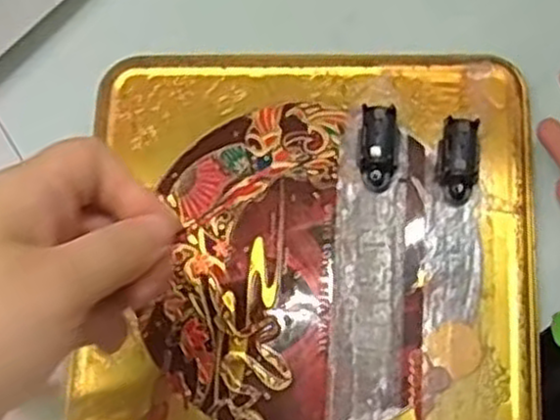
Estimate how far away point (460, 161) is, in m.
0.32
